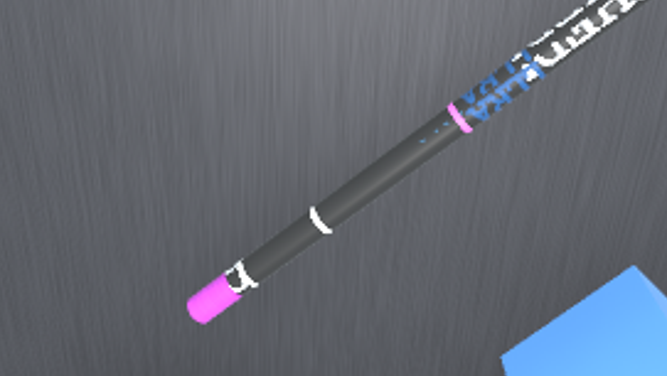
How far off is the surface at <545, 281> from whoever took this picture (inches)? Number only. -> 7.7
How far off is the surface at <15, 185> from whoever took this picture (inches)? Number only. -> 7.0
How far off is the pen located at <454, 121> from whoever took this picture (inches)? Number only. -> 6.5
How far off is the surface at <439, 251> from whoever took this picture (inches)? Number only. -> 7.5
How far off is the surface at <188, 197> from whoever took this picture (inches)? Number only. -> 7.1
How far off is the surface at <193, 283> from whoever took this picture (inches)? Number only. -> 7.6
